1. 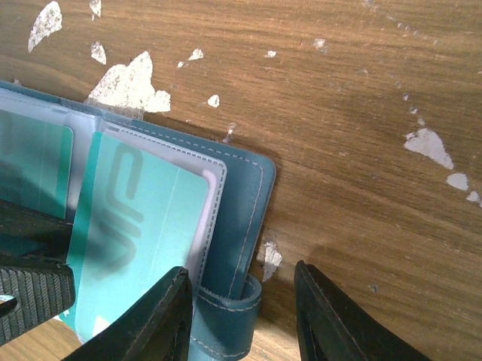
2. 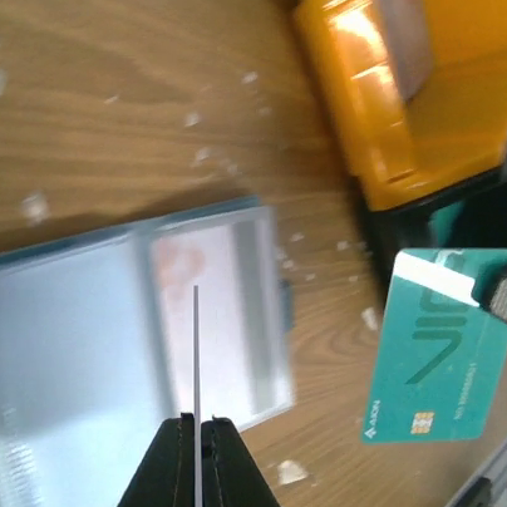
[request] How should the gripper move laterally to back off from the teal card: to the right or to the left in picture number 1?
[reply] Right
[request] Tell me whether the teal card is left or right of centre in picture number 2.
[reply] Right
